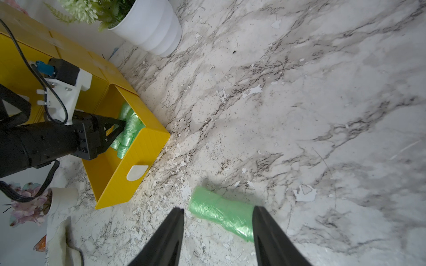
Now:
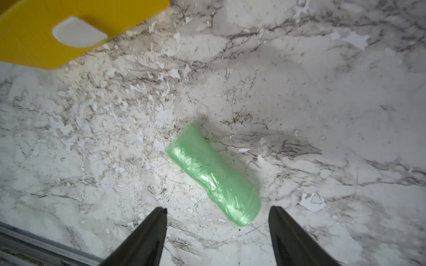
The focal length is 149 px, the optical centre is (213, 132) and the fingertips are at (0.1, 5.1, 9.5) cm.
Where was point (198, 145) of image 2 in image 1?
[206, 196]
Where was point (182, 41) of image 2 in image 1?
[180, 145]
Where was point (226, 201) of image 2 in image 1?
[234, 224]
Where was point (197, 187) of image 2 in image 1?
[223, 231]
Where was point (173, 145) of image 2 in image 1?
[190, 203]
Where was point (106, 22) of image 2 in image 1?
[146, 159]
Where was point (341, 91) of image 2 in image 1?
[266, 114]
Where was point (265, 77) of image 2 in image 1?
[224, 135]
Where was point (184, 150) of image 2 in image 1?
[196, 202]
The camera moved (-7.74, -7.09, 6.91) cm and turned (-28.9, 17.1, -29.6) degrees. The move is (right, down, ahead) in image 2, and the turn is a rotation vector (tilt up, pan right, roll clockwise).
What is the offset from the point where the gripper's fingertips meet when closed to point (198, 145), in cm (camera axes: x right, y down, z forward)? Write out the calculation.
Same point in image 1: (206, 196)
Lens distortion: small, but non-square pixels can throw off triangulation
Depth ≈ 14.7 cm
Right of the camera = (x - centre x) * depth / focal length = (198 - 213) * 14.7 / 149 = -1.5 cm
Down from the camera = (y - centre y) * depth / focal length = (145 - 132) * 14.7 / 149 = 1.3 cm
Offset = (right, down, depth) - fingertips = (-1.5, 1.3, 14.7) - (0.1, 5.1, 9.5) = (-1.6, -3.8, 5.2) cm
If I closed now, would that point be between the fingertips? no
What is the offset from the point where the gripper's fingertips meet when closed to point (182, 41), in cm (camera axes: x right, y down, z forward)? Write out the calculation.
Same point in image 1: (180, 145)
Lens distortion: small
With the camera's turn undone = (180, 145) rotated by (28.9, -17.1, 29.6) degrees = (141, 27)
Disparity in x = 141 - 182 = -41 px
Pixels from centre = 141 - 213 = -72 px
Depth = (focal length * move right - pixels from centre * move ahead) / disparity = (149 * (-7.74) - (-72) * 6.91) / (-41) = (-1153.26 - (-497.52)) / (-41) = -655.74 / (-41) = 16.0 cm
Right of the camera ≈ -3.4 cm
Down from the camera ≈ -9.2 cm
Offset = (right, down, depth) - fingertips = (-3.4, -9.2, 16.0) - (0.1, 5.1, 9.5) = (-3.5, -14.3, 6.5) cm
If I closed now, would that point be between the fingertips? no
